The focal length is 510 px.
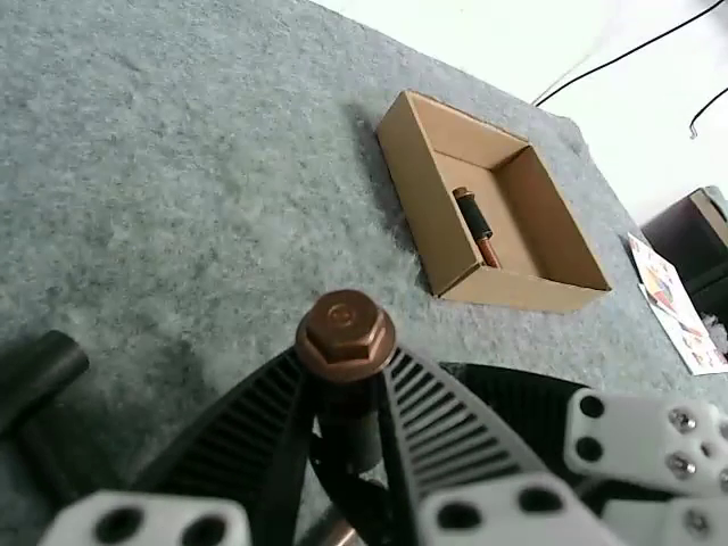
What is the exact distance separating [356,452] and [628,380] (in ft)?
1.115

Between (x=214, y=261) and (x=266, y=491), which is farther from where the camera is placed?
(x=214, y=261)

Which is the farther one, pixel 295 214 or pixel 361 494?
pixel 295 214

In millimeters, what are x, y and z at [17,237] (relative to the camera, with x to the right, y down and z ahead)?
(-129, -13, 192)

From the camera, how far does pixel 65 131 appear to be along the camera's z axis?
9.10 inches

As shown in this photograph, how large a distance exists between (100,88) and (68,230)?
9.4 centimetres

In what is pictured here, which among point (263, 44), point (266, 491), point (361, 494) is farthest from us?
point (263, 44)

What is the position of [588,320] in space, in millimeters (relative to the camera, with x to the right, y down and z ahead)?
(181, 38, 414)

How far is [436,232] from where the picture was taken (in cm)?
32.2

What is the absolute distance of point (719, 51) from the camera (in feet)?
2.412

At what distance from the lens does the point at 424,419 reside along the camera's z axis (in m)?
0.096

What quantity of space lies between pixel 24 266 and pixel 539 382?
7.10 inches

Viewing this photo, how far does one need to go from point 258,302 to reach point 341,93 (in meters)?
0.221

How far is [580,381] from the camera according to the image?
1.168 feet

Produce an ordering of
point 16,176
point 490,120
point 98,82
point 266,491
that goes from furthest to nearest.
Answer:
point 490,120 > point 98,82 > point 16,176 > point 266,491

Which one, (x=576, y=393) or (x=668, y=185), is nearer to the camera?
(x=576, y=393)

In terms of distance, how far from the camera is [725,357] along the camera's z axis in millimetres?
539

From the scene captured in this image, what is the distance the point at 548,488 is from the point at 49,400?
15.2 centimetres

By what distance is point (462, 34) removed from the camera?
0.564m

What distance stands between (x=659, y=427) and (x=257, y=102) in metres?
0.286

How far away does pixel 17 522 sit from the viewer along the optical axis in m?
0.146

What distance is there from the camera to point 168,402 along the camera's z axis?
0.189 meters

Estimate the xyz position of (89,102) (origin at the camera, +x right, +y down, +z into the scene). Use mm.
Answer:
(-132, -82, 248)
